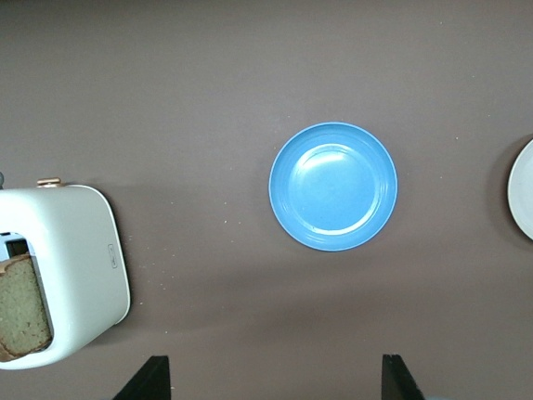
If grasping right here misses the toaster, should the retry be further to the left or right in the camera view?
Answer: Left
Measuring the toaster's sideways offset from the gripper along the camera's left-to-right axis, is it positive or negative?
Answer: Negative
